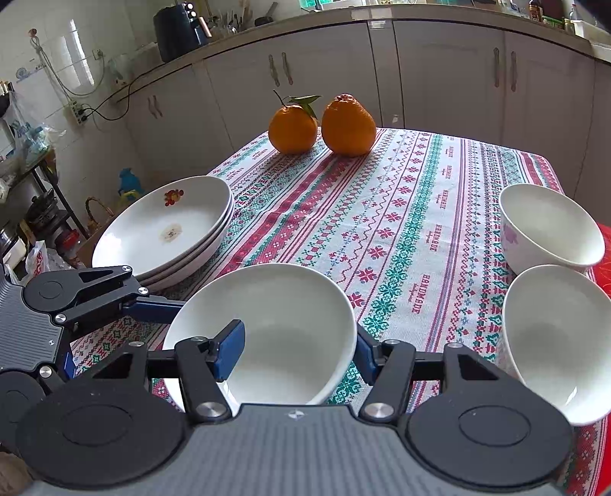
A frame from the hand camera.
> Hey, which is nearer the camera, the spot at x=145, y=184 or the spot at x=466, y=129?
Looks like the spot at x=466, y=129.
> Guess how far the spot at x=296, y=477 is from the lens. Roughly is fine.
Maybe 0.04 metres.
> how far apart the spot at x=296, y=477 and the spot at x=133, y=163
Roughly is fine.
approx 2.05 metres
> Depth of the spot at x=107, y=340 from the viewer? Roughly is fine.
Estimated at 0.24 metres.
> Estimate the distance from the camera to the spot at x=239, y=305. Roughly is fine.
The depth is 0.17 metres.
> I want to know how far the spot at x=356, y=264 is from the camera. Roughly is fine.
Depth: 0.25 metres.
